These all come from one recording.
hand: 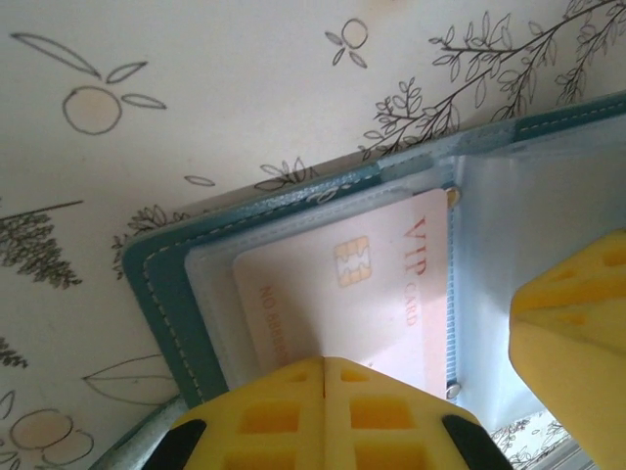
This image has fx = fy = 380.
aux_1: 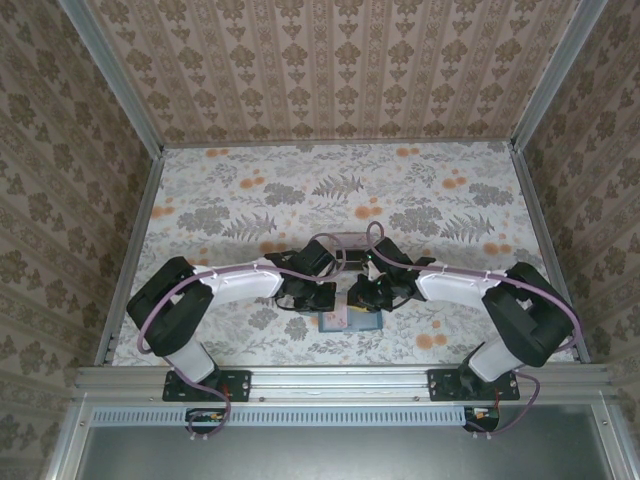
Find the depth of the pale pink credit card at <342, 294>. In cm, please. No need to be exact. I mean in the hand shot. 9
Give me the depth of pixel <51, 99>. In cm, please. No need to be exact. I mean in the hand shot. 6
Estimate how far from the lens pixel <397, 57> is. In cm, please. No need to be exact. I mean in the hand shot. 8
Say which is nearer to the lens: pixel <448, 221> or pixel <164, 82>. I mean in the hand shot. pixel <164, 82>
